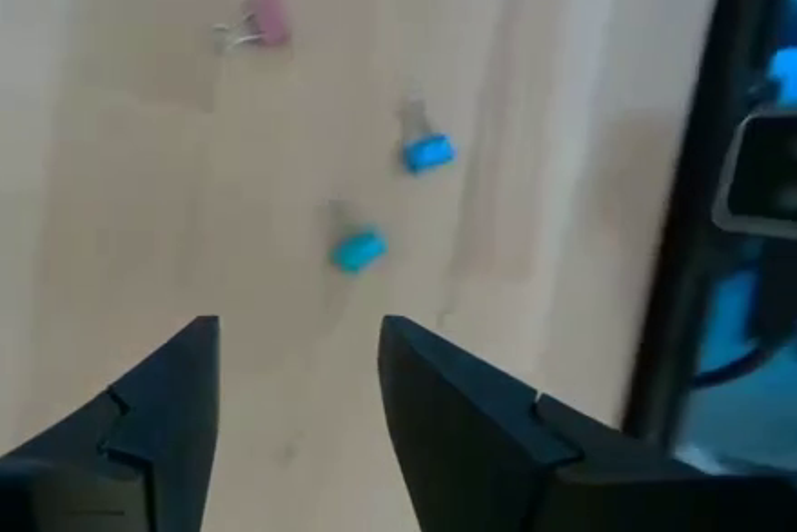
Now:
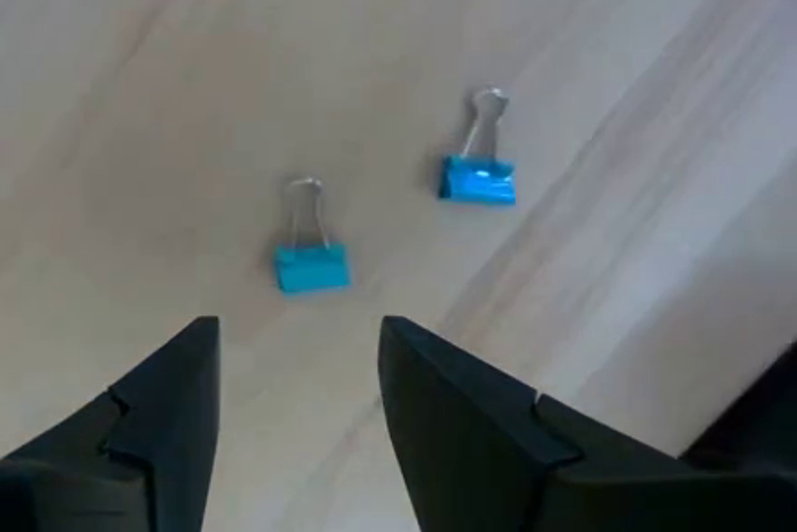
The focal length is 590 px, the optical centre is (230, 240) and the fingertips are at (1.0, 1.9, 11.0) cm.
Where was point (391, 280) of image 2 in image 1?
[408, 243]
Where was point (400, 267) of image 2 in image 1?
[410, 231]
